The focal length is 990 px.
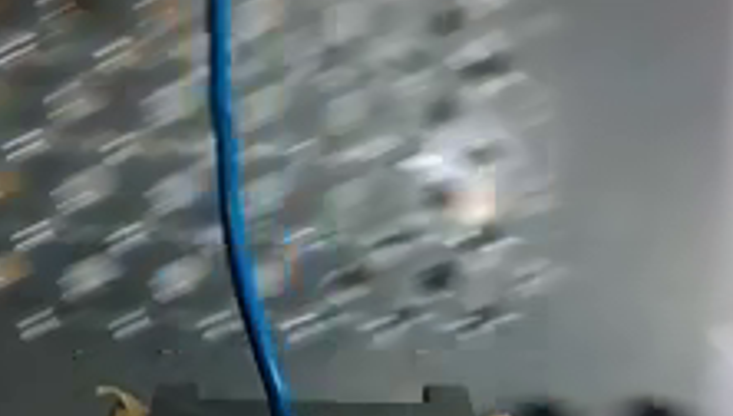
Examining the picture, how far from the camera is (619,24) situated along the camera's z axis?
23.7cm

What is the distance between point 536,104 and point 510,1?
24 millimetres

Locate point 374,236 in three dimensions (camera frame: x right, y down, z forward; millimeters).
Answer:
(2, 6, 230)

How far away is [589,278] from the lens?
242 mm

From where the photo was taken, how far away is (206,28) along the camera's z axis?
0.703 ft

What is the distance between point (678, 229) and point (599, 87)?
4.0cm

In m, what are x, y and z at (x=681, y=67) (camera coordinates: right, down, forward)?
(0.073, -0.032, 0.241)

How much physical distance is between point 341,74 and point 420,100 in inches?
0.75

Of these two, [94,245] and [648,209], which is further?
[648,209]

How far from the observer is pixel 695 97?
243mm

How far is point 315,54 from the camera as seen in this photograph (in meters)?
0.223

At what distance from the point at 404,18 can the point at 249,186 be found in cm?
5.1

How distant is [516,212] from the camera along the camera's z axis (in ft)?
0.775

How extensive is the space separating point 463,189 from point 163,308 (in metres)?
0.074

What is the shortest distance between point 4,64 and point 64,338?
0.061m

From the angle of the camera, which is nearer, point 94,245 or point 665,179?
point 94,245

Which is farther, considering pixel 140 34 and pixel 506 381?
pixel 506 381

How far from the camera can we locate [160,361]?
223 mm

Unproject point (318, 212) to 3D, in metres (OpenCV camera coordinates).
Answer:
(-0.011, 0.001, 0.227)

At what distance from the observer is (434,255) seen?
233mm

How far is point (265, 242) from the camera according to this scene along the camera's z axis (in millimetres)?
225
